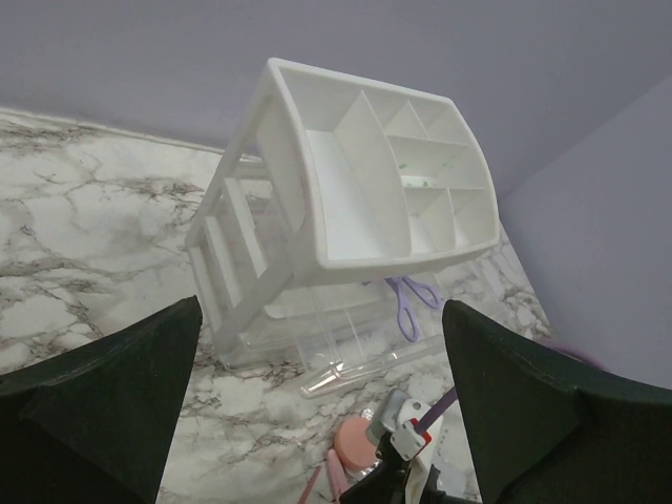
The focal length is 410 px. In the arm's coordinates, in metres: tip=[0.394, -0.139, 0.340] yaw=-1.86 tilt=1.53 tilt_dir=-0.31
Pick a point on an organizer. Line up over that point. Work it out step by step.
Organizer: at (364, 186)
Going straight down, the gripper lands at: (154, 465)
Gap right in the image ≈ 0.094 m
Gap up in the image ≈ 0.210 m
Image right, in the arm's axes = (cos(yaw), sin(yaw)) = (cos(-1.86), sin(-1.86)) = (-0.285, -0.958)
Image up, in the arm's axes = (-sin(yaw), cos(yaw)) = (0.958, -0.285)
Move = gap right · image right + gap up · image up = 0.094 · (-0.285, -0.958) + 0.210 · (0.958, -0.285) = (0.174, -0.150) m
Goal = tip + move = (0.394, -0.139) + (0.174, -0.150) = (0.568, -0.289) m
Distance to move = √(0.174² + (-0.150)²) = 0.230 m
Lined up already (within 0.02 m)? 0.230 ≥ 0.02, so no
